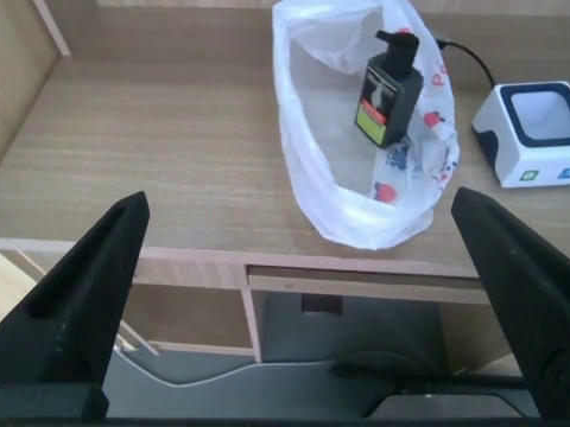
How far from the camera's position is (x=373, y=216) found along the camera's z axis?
1.137ft

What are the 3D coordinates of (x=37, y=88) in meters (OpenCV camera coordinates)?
(-0.348, -0.176, 0.532)

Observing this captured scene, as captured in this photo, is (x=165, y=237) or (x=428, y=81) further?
(x=428, y=81)

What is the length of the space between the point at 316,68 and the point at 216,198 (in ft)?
0.820

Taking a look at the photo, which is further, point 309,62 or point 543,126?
point 309,62

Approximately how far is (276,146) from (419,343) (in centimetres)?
79.6

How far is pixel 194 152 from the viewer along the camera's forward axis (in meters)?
0.478

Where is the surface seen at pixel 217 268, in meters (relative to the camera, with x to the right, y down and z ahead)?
(-0.082, 0.068, 0.475)

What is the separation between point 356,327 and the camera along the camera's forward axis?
106.4cm

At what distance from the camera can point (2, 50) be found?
0.469m

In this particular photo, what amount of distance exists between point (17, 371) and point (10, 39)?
1.863 ft

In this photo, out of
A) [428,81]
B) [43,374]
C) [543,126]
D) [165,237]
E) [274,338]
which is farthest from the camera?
[274,338]

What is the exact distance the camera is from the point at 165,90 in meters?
0.539

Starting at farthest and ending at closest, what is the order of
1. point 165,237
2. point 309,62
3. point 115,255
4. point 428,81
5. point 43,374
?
point 309,62 > point 428,81 > point 165,237 > point 115,255 > point 43,374

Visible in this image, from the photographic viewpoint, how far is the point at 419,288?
49.7 centimetres

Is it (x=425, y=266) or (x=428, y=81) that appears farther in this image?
(x=428, y=81)

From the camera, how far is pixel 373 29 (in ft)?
1.614

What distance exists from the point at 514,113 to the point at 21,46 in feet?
2.013

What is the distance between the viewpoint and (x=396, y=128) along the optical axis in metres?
0.466

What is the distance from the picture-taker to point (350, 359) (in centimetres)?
102.0

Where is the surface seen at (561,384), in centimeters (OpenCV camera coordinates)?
(5.8, 3.6, 8.5)

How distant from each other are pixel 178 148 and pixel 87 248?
1.309ft

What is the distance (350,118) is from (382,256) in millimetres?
202
